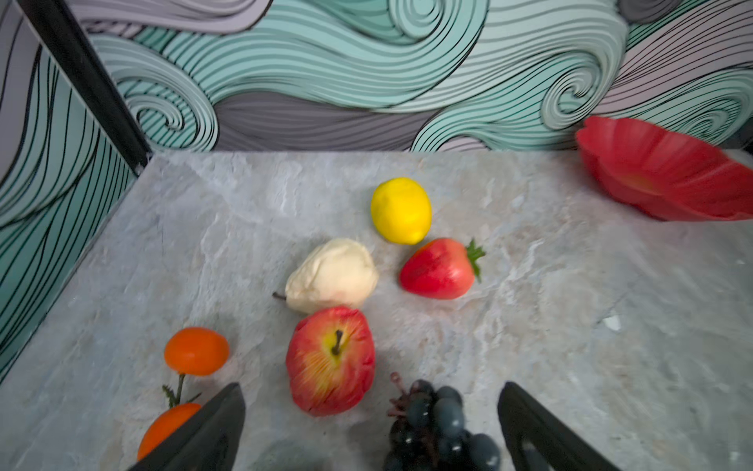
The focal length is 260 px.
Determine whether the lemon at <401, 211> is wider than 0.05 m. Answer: yes
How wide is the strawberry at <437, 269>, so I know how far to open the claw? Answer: approx. 0.073 m
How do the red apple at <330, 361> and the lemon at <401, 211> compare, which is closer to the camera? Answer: the red apple
